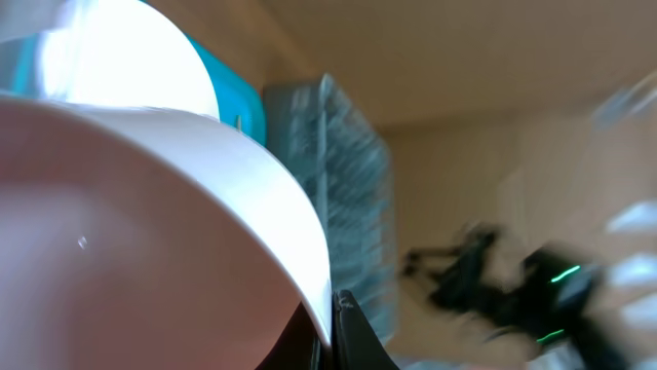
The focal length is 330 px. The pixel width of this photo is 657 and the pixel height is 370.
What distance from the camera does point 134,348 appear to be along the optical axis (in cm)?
12.8

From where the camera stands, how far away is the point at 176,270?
0.443 ft

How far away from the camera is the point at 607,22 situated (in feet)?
1.949

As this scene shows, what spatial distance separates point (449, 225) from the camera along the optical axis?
1.080 m

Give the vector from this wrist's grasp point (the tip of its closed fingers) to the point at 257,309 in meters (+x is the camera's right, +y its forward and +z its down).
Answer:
(-0.027, 0.035, 0.015)

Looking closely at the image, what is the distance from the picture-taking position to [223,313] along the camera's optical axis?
0.439 ft

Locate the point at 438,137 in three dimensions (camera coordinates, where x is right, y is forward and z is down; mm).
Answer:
(371, 1132, -166)

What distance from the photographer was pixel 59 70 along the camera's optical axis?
0.800 feet

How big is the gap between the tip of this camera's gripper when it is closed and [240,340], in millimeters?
56

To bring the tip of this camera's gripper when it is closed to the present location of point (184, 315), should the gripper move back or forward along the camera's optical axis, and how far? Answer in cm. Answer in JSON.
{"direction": "forward", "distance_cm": 3.8}

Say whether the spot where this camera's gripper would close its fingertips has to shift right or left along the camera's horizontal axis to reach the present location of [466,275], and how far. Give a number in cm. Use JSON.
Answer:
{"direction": "right", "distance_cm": 17.6}

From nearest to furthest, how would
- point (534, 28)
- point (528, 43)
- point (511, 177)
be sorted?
point (534, 28) → point (528, 43) → point (511, 177)

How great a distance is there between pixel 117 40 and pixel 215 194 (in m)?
0.309

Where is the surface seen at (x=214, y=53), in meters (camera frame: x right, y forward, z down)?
(-0.150, 0.432, -0.172)

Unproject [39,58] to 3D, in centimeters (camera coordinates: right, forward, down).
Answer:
(-20.7, 23.6, -9.2)

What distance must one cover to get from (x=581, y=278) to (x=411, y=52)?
514mm

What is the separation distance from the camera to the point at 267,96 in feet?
1.779

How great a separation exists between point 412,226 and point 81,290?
106.6cm

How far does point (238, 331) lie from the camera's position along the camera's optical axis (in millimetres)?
132

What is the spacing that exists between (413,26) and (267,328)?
0.631 metres

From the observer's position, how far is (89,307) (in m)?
0.123

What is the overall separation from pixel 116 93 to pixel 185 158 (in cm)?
28.2

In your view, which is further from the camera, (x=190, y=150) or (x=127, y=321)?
(x=127, y=321)

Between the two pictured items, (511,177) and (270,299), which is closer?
(270,299)

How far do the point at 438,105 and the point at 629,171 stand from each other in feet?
1.879

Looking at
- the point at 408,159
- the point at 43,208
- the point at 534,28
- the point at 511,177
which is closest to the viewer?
the point at 43,208

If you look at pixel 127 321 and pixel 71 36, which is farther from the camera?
pixel 71 36
